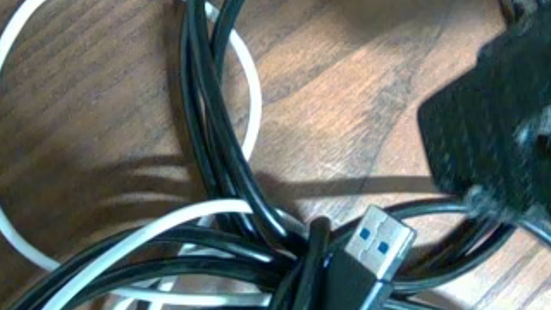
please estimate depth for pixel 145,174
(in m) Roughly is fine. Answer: Around 0.15 m
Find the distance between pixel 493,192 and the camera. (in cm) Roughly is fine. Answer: Around 9 cm
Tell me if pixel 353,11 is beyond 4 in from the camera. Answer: Yep
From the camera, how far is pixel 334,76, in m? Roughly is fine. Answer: Around 0.16 m
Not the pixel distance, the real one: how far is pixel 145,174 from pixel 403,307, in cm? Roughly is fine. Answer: Around 8 cm
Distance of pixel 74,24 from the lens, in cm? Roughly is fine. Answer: Around 14 cm
